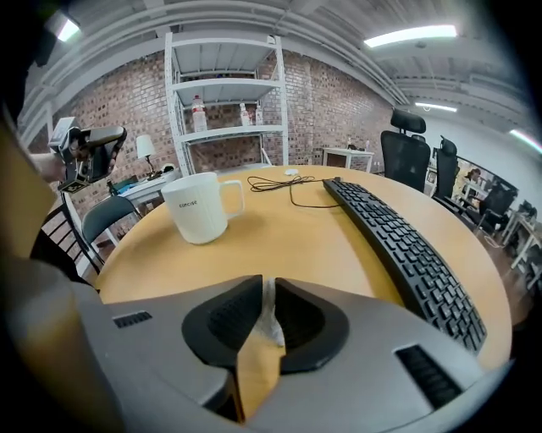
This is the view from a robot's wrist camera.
Prompt: Given the spot at pixel (207,114) and the white ceramic cup @ (199,206), return the one farther from the camera.
Response: The spot at pixel (207,114)

Prompt: Compare the depth of the spot at pixel (254,260) and the spot at pixel (302,101); which is closer to the camera?
Response: The spot at pixel (254,260)

Prompt: What depth would a depth sensor at the camera report for the spot at pixel (309,155)? (in centimetres)
Response: 191.8 cm

Prompt: Work out how far the spot at pixel (293,201) is from the camera's viewpoint. (in centimetres)
Response: 28.8 cm

Prompt: From the viewpoint of this shot, is the spot at pixel (330,271) under 27 cm away? Yes or no?
Response: Yes

Prompt: Let me know the depth of the spot at pixel (301,130). (in centimetres)
Response: 167.4 cm

